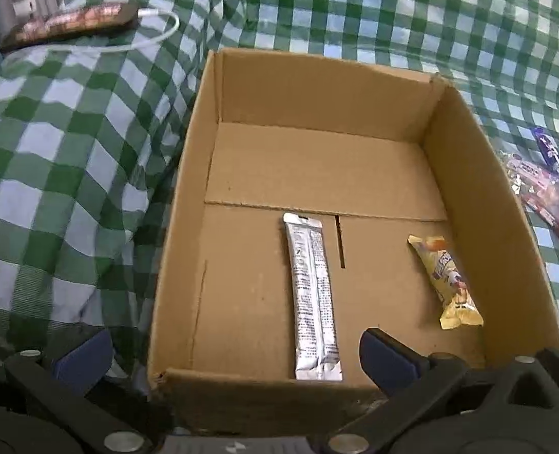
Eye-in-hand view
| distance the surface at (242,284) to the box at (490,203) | 24 cm |
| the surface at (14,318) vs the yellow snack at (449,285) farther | the yellow snack at (449,285) |
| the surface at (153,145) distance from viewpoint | 37 cm |
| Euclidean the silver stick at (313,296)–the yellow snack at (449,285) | 12 cm |
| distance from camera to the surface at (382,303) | 33 cm |
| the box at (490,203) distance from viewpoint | 32 cm |
